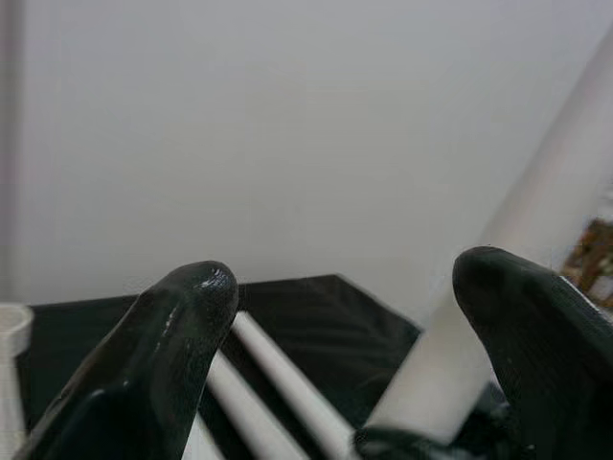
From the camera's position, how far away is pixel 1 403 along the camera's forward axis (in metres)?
0.334

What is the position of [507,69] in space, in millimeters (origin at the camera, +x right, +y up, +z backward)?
(427, 343, -839)

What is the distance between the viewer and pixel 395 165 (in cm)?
81.1

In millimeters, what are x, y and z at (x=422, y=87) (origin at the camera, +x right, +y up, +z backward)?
(227, 282, -780)

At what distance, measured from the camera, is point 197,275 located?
8.5 centimetres

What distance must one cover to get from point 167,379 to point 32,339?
1.508ft

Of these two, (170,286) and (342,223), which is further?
(342,223)

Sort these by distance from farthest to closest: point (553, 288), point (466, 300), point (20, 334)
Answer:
point (20, 334), point (466, 300), point (553, 288)

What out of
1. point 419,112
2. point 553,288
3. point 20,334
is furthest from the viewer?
point 419,112

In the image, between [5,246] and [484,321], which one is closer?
[484,321]

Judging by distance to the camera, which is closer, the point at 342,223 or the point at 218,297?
the point at 218,297

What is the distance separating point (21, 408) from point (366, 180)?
2.104 feet

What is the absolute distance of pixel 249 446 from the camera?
346 mm

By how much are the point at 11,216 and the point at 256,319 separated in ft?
1.166

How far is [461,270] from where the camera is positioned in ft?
0.326

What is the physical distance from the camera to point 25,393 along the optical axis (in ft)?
1.153

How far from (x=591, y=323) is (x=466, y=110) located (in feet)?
2.855

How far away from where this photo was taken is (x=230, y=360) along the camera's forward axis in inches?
18.30

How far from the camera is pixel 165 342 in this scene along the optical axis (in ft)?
0.209

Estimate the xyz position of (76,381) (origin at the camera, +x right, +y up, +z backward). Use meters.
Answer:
(-0.035, -0.023, -0.058)

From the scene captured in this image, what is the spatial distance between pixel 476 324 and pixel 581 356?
0.033 metres

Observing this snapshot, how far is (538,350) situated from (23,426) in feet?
1.318

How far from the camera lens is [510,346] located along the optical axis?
0.078 meters
